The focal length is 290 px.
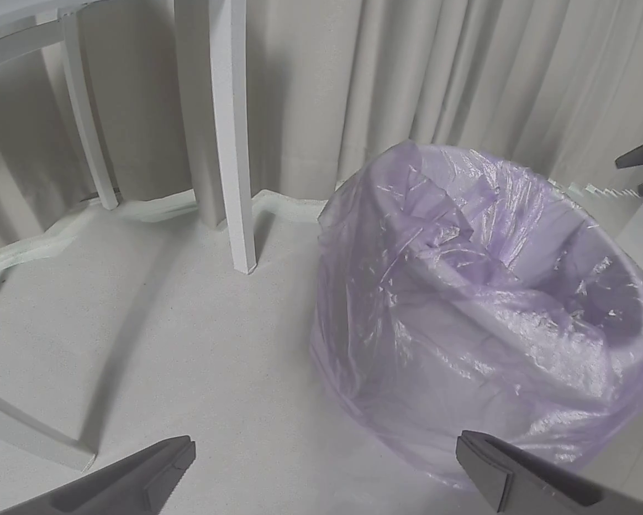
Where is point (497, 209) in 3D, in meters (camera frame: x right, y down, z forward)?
(0.177, -0.052, 0.264)

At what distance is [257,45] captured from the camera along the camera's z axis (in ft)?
1.30

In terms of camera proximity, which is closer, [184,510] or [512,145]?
[184,510]

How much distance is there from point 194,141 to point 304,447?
0.42m

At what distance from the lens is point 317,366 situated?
0.33m

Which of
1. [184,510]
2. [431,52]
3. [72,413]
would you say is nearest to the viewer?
[184,510]

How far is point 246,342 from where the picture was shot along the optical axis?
1.117 ft

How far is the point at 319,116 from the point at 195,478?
20.67 inches

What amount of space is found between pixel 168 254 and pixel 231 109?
0.913 feet

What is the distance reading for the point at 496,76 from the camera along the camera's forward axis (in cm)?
49.3

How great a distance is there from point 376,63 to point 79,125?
536 mm

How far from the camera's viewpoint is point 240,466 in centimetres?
23.3

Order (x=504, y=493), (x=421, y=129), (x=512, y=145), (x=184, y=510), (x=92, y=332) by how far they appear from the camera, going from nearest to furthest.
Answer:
(x=504, y=493) < (x=184, y=510) < (x=92, y=332) < (x=421, y=129) < (x=512, y=145)

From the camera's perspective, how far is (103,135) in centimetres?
44.4

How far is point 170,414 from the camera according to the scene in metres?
0.27

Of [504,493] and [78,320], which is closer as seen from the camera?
[504,493]

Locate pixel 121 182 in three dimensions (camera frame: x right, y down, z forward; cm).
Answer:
(-38.9, -15.7, 48.9)

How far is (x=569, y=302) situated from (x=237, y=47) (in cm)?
38.0

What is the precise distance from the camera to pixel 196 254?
0.45 m

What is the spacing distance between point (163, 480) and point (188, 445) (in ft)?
0.05

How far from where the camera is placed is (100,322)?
0.34 m

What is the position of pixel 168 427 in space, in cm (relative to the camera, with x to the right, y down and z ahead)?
(-16.9, 18.1, 25.4)

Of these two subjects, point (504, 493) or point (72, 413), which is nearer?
point (504, 493)
